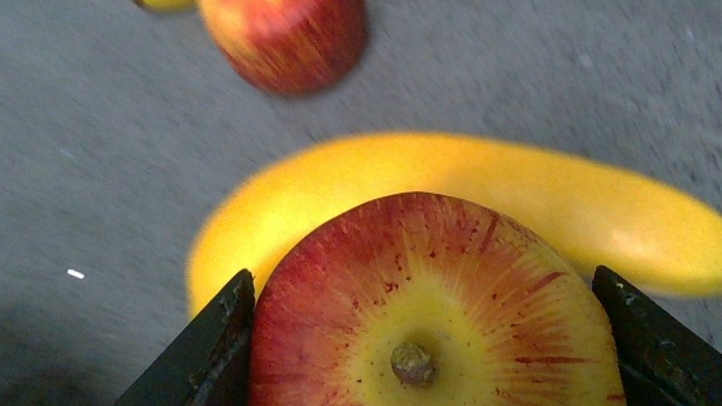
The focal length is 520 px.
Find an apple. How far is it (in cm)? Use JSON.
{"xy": [426, 336], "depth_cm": 7.8}
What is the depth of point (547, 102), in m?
0.210
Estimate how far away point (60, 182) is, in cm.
27.1
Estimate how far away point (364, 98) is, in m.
0.238
